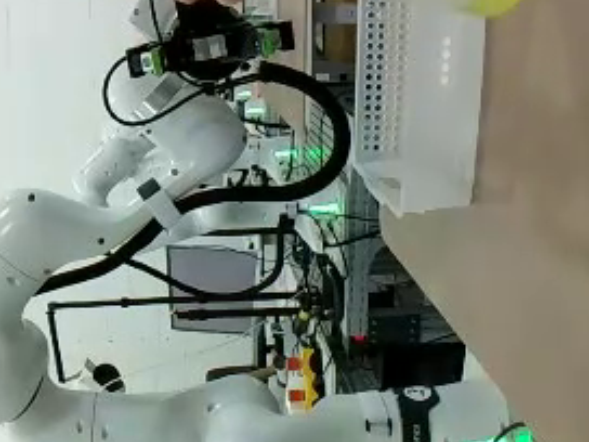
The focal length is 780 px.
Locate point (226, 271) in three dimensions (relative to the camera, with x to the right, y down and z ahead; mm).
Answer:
(-215, 160, 2466)

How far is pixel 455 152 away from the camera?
29.05 inches

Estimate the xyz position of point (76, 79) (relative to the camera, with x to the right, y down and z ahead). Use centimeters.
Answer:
(-118.7, -79.6, 415.8)

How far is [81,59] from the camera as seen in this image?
4.134 metres

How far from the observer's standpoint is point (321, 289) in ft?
7.474

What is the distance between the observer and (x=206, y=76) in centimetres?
74.3

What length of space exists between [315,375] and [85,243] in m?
1.366

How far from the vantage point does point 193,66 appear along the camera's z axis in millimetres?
723

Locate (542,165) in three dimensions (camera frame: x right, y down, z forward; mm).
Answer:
(197, -46, 601)

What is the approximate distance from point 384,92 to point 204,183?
0.773ft

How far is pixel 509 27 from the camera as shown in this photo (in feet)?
2.120

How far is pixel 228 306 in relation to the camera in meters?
2.451

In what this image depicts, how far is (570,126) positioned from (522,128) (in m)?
0.084

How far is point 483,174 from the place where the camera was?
725 millimetres

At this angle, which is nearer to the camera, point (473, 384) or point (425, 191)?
point (425, 191)

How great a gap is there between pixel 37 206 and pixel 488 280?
504 mm

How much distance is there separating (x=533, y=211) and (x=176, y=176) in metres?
0.438

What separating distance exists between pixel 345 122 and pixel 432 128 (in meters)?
0.169

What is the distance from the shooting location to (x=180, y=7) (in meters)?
0.734
